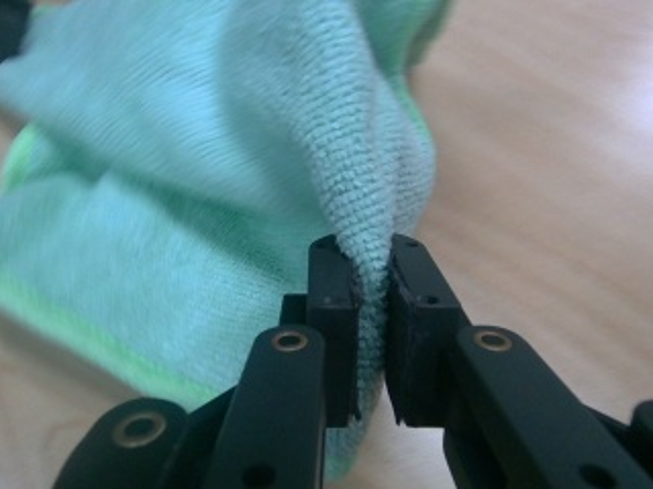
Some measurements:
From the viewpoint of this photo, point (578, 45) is 8.0 inches away.
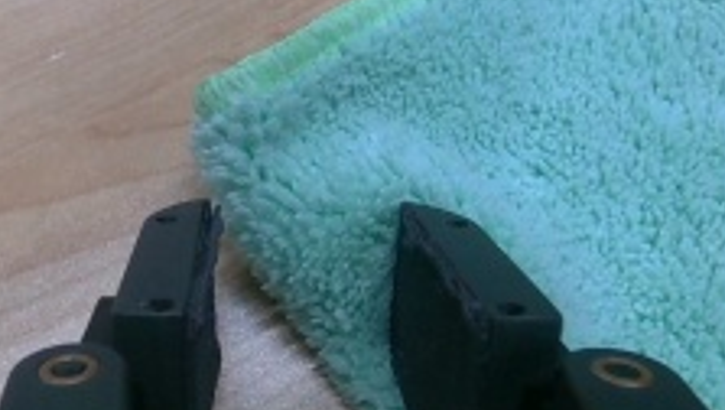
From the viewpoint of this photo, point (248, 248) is 4.0 inches away.
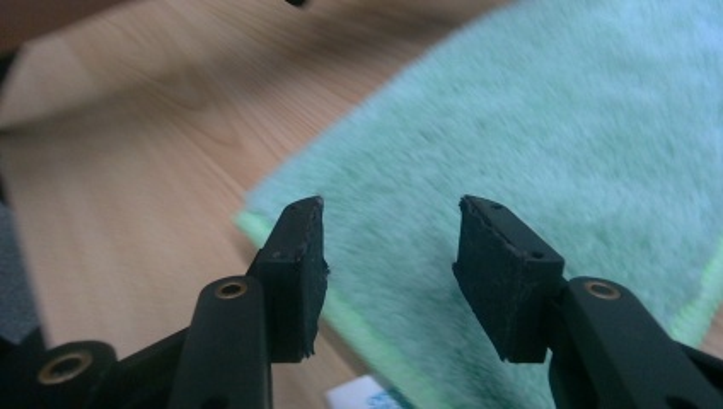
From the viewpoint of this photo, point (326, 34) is 8.7 inches away.
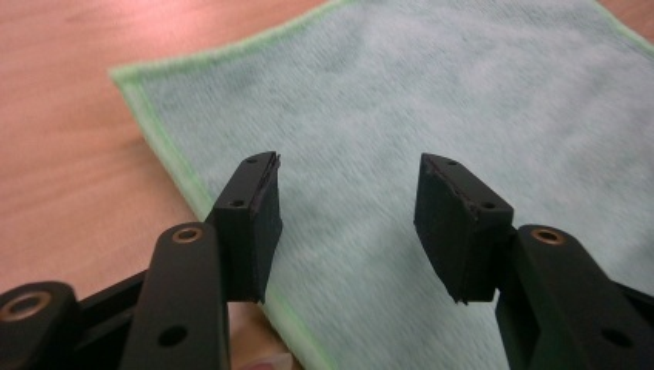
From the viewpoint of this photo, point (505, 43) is 7.2 inches away.
